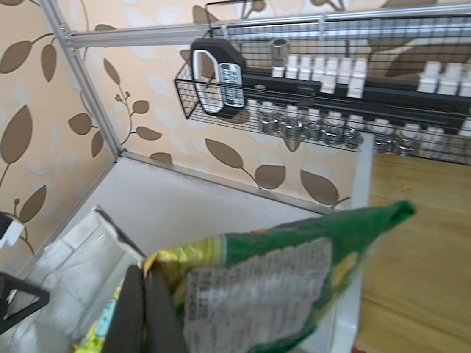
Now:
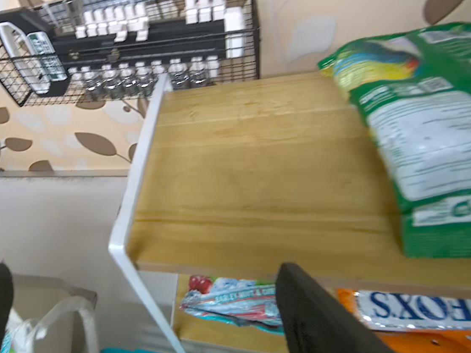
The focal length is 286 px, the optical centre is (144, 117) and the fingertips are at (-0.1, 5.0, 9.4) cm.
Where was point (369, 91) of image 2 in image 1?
out of view
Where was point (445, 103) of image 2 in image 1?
out of view
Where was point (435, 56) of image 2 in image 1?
out of view
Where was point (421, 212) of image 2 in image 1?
out of view
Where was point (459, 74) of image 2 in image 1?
out of view
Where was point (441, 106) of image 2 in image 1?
out of view
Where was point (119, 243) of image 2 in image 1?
[352, 322]
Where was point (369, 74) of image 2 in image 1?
out of view
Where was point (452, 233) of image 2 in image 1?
out of view
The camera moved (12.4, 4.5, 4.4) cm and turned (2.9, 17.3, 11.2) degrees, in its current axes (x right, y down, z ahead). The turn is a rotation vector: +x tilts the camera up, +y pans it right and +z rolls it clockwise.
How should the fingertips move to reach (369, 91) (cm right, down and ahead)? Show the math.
Same point in image 1: out of view, so can't triangulate
Estimated depth ≈ 20.0 cm
Right of the camera = (x − centre x) × depth / focal length = (369 − 144) × 20.0 / 286 = 15.7 cm
Down from the camera = (y − centre y) × depth / focal length = (91 − 117) × 20.0 / 286 = -1.8 cm
From the fingertips = (right, down, depth) − fingertips = (15.7, -1.8, 20.0) − (-0.1, 5.0, 9.4) = (15.8, -6.8, 10.6) cm
Would closing now pinch that exact spot? no
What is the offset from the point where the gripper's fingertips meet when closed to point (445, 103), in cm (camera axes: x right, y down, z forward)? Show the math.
Same point in image 1: out of view, so can't triangulate
Estimated depth ≈ 17.3 cm
Right of the camera = (x − centre x) × depth / focal length = (445 − 144) × 17.3 / 286 = 18.2 cm
Down from the camera = (y − centre y) × depth / focal length = (103 − 117) × 17.3 / 286 = -0.8 cm
From the fingertips = (right, down, depth) − fingertips = (18.2, -0.8, 17.3) − (-0.1, 5.0, 9.4) = (18.3, -5.8, 7.9) cm
Would closing now pinch that exact spot? no
